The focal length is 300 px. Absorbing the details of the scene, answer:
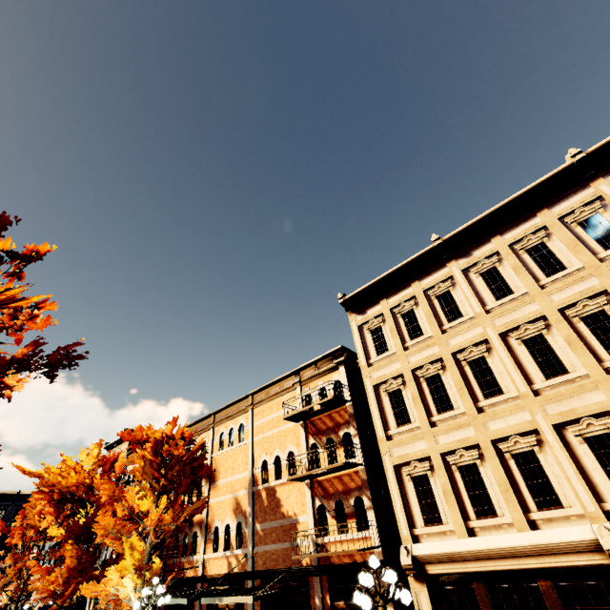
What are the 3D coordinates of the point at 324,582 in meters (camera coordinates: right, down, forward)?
(0.76, 10.77, 11.82)

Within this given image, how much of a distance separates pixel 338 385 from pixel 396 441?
3.68 m

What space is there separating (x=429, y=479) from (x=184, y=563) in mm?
15914

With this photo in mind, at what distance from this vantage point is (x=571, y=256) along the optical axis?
9.91 m

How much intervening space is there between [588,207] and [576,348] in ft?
16.1

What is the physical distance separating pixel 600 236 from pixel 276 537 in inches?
678

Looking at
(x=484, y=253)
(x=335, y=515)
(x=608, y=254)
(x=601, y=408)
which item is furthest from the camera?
(x=335, y=515)

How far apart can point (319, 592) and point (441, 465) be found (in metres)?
7.20

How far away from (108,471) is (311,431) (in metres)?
14.6

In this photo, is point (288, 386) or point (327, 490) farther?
point (288, 386)

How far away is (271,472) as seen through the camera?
15.8 metres

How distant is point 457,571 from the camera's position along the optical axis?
845cm

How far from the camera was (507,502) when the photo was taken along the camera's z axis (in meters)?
8.39

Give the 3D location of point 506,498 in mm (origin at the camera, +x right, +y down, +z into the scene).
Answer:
(5571, 5361, 8430)

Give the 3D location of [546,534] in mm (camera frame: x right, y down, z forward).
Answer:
(5988, 5681, 7559)

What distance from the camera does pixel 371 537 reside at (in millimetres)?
11367

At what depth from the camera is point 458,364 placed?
35.8 feet

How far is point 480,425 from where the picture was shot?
31.3ft

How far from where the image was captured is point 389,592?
6898 millimetres

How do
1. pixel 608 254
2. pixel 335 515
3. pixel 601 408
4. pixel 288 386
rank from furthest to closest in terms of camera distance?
pixel 288 386 > pixel 335 515 > pixel 608 254 > pixel 601 408

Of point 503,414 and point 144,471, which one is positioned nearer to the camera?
point 503,414

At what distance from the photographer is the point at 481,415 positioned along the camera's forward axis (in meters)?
9.63
